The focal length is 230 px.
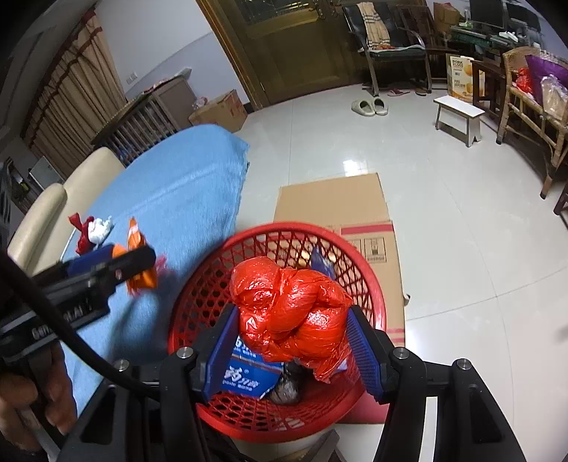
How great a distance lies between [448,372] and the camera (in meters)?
0.057

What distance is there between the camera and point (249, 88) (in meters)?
2.173

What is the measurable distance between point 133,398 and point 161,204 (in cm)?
34.2

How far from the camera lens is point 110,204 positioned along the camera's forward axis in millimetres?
532

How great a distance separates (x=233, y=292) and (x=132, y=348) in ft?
0.574

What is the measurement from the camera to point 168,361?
6.6 cm

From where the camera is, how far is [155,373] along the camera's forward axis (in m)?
0.063

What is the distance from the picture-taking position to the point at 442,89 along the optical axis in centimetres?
151.7

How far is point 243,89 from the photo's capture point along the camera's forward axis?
2192 mm

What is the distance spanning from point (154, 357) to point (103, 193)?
0.821 meters

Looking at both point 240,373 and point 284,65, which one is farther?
point 284,65

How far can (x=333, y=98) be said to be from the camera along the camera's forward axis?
6.366ft

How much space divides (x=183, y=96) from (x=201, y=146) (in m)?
2.195

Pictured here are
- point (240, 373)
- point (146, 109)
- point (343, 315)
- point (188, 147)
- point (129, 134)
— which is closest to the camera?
point (343, 315)

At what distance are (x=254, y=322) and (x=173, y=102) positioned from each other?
241.3cm

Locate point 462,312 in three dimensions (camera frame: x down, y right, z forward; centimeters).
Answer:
(25.7, 59.6, 55.1)

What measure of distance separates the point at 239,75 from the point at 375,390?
270.1cm

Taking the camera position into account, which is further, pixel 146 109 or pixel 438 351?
pixel 146 109

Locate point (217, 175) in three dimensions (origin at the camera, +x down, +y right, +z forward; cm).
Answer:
(-8.2, -9.7, 32.0)

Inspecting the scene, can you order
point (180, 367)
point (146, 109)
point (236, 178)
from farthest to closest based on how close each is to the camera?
point (146, 109), point (236, 178), point (180, 367)

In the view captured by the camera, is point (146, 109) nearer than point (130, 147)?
Yes

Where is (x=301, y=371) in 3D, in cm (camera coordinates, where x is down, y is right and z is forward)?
(17.2, 2.0, 24.2)

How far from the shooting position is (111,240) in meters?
0.362
